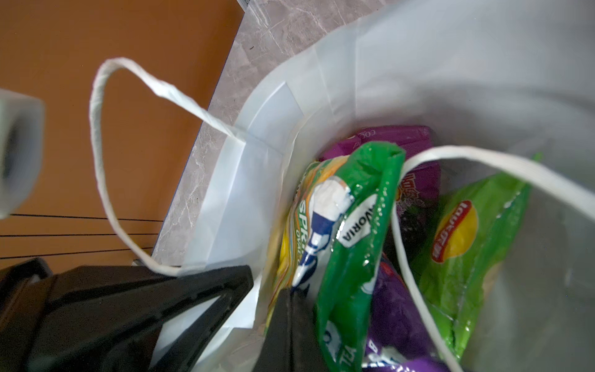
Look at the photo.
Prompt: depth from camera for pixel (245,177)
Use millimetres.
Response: 119 mm

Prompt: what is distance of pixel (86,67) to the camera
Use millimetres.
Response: 366 mm

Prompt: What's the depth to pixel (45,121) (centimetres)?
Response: 34.6 cm

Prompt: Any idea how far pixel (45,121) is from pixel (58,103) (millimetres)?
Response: 35 mm

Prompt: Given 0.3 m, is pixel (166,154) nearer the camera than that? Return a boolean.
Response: false

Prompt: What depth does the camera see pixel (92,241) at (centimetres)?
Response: 45.5 cm

